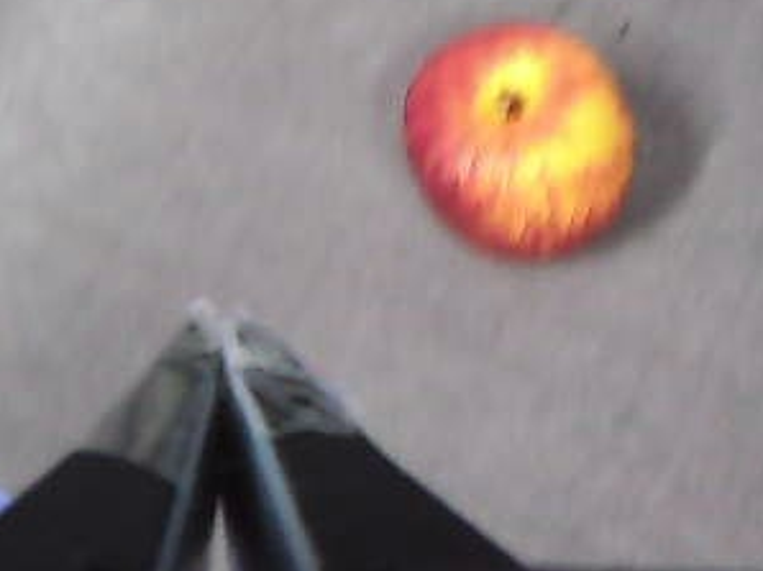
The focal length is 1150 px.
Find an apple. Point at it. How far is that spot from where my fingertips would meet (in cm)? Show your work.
Where the fingertips would meet: pixel (221, 344), depth ≈ 13.4 cm
Apple: pixel (518, 131), depth ≈ 34.8 cm
Ahead = object depth - fingertip depth = 34.8 - 13.4 = 21.4 cm
Right of the fingertips ≈ 8.9 cm
Down from the fingertips ≈ -2.3 cm
Total distance = √(ahead² + right² + down²) = √(21.4² + 8.9² + (-2.3)²) = 23.3 cm
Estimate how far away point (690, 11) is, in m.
0.42
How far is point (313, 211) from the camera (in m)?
0.43
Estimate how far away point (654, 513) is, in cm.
33.9
